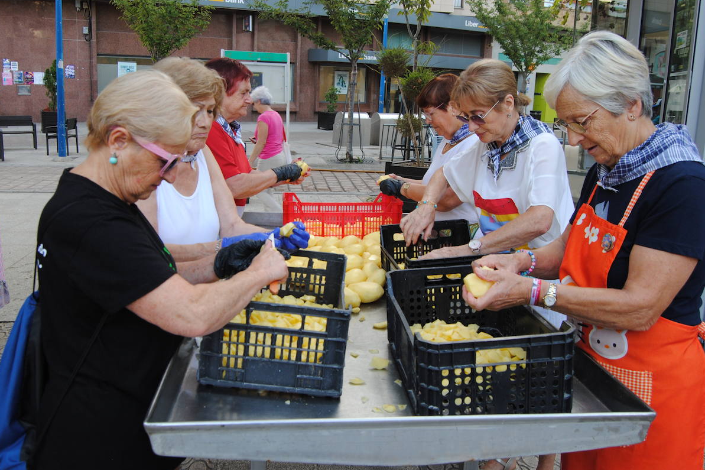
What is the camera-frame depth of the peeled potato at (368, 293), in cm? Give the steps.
Opposite edges: (348, 285), (384, 292)
True size across the view ~ 16.6 cm
Apparent size = sqrt((384 - 348)**2 + (292 - 285)**2) = 37 px
Focal length ~ 580 px
Depth = focal length * true size / apparent size = 580 * 16.6 / 37 = 260.2 cm
